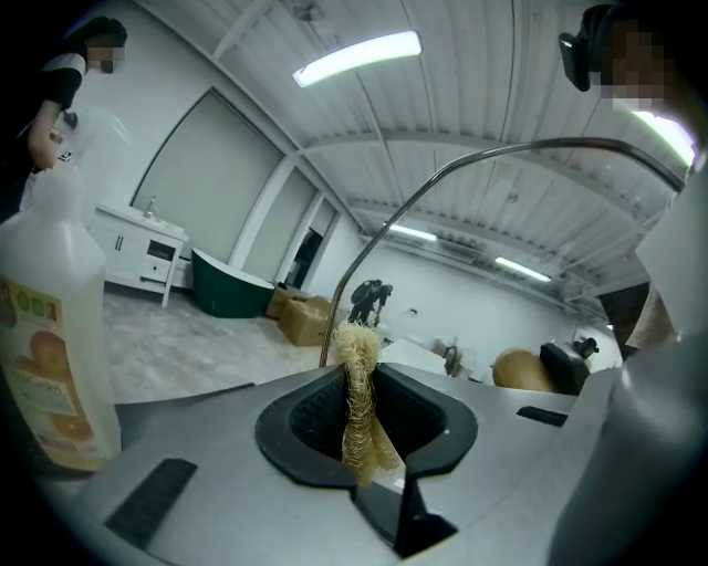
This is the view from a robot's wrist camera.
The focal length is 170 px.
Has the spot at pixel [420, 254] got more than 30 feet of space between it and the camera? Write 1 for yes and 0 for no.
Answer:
0
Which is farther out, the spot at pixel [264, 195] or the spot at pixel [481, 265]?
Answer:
Of the spot at pixel [264, 195] and the spot at pixel [481, 265], the one with the larger depth is the spot at pixel [481, 265].
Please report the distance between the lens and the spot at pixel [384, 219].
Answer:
Relative to the camera, the spot at pixel [384, 219] sits at a depth of 13.2 feet.
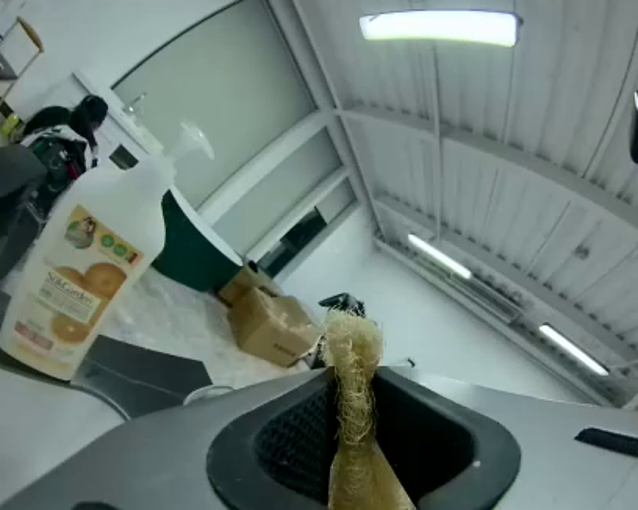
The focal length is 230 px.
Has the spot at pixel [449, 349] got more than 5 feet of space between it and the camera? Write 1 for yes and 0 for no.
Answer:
1
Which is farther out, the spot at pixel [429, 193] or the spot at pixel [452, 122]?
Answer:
Of the spot at pixel [429, 193] and the spot at pixel [452, 122], the one with the larger depth is the spot at pixel [429, 193].
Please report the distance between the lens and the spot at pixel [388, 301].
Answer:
Relative to the camera, the spot at pixel [388, 301] sits at a depth of 15.1 feet.
